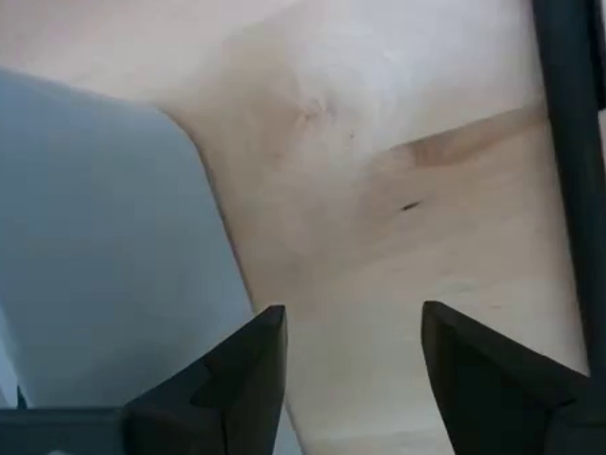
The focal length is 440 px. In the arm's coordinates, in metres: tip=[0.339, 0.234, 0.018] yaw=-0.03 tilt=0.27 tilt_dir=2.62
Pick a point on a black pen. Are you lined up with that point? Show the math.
Black pen: at (577, 175)
Going straight down, the gripper lands at: (364, 293)
Offset right in the image ≈ 0.051 m
Offset up in the image ≈ 0.036 m
Image right, in the arm's axes = (cos(yaw), sin(yaw)) = (cos(-0.03), sin(-0.03)) = (1.000, -0.030)
Image up, in the arm's axes = (-sin(yaw), cos(yaw)) = (0.030, 1.000)
Move = offset right × image right + offset up × image up = 0.051 × (1.000, -0.030) + 0.036 × (0.030, 1.000) = (0.052, 0.034) m
New position = tip + move = (0.339, 0.234) + (0.052, 0.034) = (0.391, 0.268) m
Length of the move = √(0.052² + 0.034²) = 0.062 m
Lined up (within 0.02 m)? 0.062 ≥ 0.02, so no
